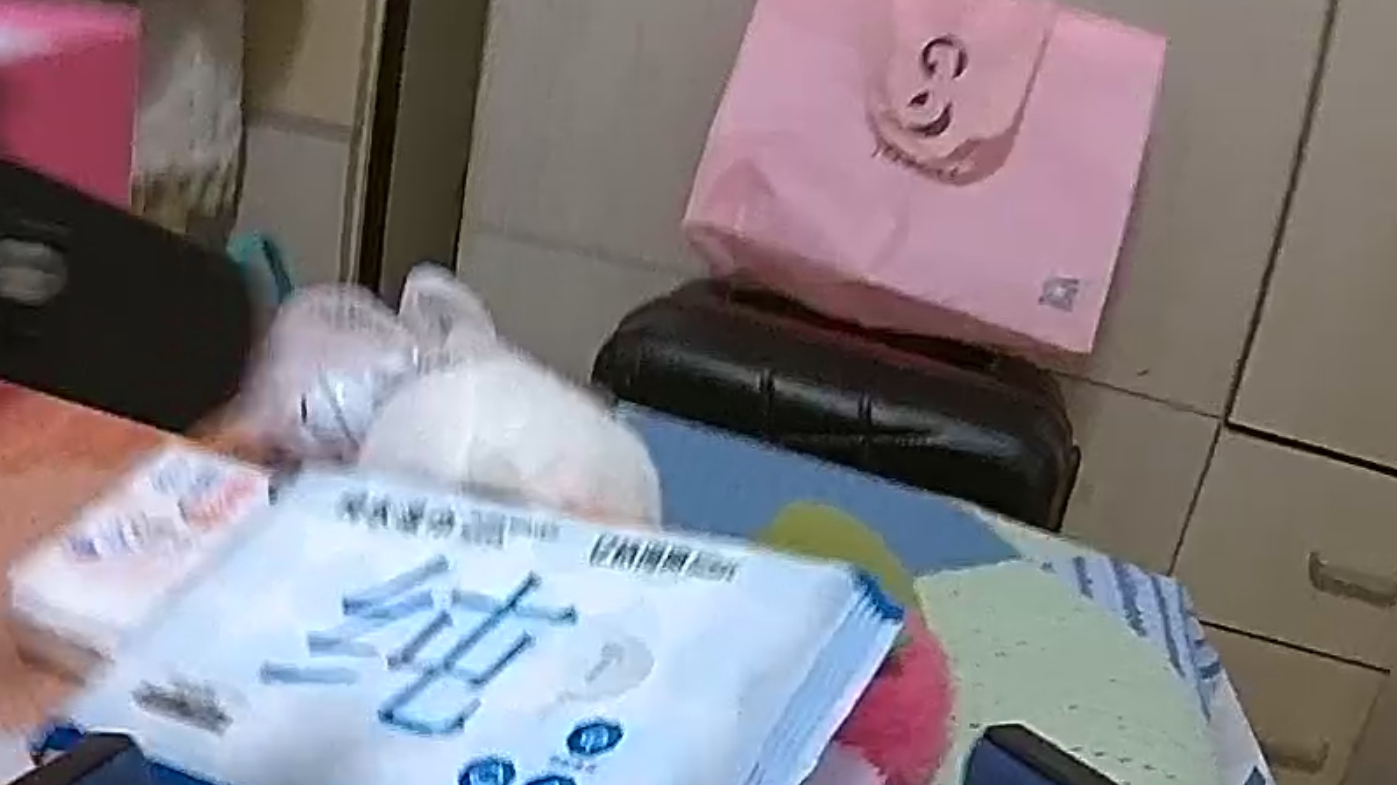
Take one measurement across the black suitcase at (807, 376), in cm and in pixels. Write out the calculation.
Actual span ≈ 34.8 cm
Opposite edges: (624, 321), (1079, 459)
Span in pixels = √((1079 − 624)² + (459 − 321)²) = 475 px
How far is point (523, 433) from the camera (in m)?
0.278
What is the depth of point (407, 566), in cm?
22.7
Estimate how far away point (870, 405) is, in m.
0.888
